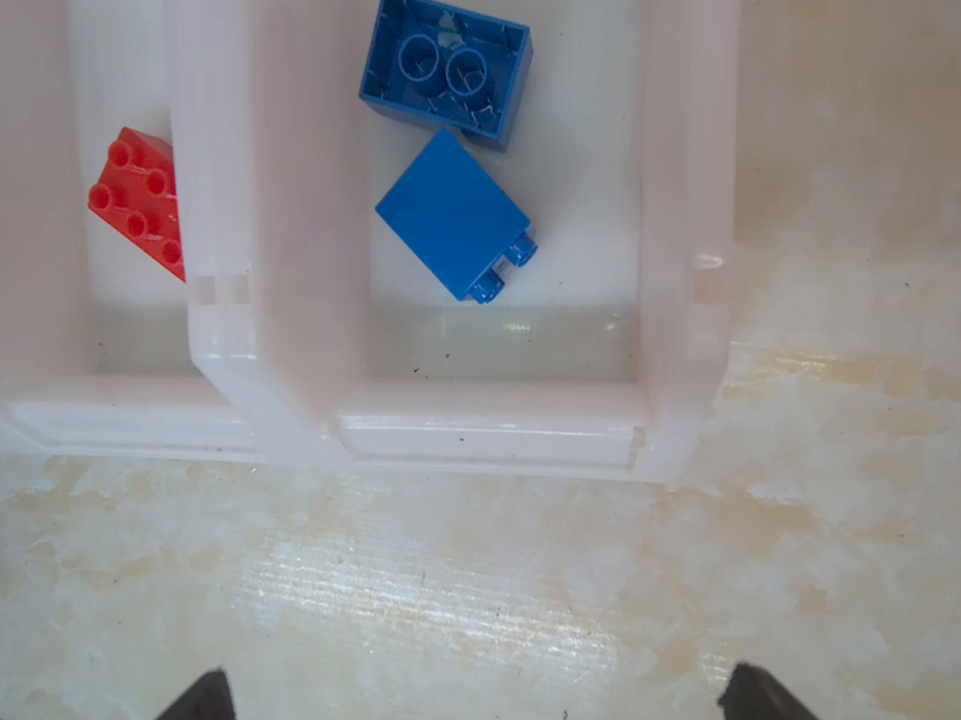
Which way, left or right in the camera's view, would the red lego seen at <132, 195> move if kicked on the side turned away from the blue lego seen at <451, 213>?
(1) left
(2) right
2
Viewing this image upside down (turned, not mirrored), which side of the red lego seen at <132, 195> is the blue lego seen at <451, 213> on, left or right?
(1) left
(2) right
1
